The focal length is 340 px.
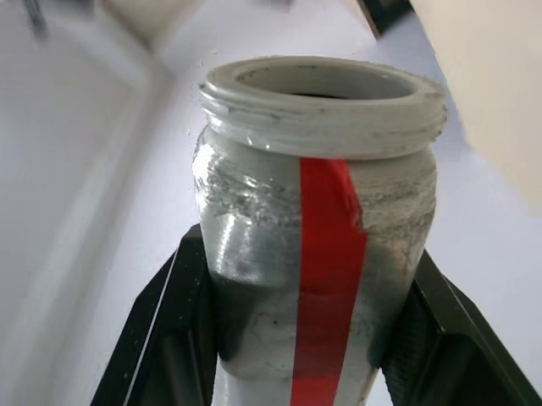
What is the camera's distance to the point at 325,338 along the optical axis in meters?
0.065

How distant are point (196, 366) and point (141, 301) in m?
0.016

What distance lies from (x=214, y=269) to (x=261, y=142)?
0.027 meters

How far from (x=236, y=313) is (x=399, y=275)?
32mm

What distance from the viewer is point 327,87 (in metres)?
0.070

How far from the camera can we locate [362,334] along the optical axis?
65 mm

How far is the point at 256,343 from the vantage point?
6.8 cm

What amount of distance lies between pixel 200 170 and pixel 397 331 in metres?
0.053

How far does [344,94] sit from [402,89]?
1.2 centimetres

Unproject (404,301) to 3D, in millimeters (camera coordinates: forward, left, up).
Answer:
(67, -27, -20)

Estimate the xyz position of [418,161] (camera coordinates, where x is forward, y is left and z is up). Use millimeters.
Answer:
(60, -27, 8)

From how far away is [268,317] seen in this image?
6.3 cm

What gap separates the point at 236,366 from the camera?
7.6 centimetres

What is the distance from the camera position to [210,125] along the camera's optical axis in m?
0.063

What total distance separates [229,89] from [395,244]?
0.128ft

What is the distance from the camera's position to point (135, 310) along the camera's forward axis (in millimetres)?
63

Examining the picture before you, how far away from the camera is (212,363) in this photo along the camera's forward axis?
0.238 ft

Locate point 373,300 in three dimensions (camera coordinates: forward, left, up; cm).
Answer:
(6.1, -1.9, -1.8)
